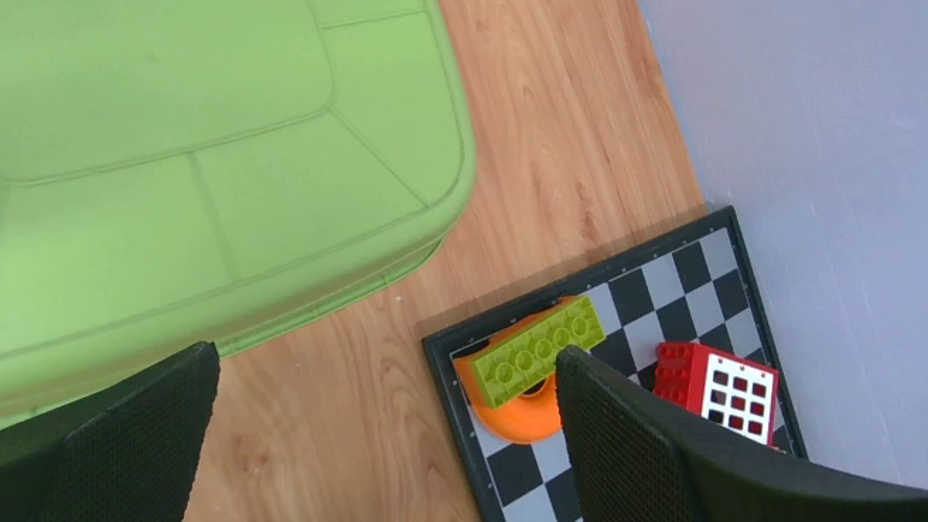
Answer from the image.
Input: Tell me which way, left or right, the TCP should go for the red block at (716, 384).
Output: Right.
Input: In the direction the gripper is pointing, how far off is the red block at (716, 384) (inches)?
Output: Around 5.6 in.
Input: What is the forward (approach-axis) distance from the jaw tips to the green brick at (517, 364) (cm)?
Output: Around 11.7 cm.
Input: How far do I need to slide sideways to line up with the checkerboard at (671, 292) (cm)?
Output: 21.0 cm right.
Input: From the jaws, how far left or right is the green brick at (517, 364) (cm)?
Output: 7.1 cm right.
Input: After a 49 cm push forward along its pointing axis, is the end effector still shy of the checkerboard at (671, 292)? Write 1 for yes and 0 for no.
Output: 0
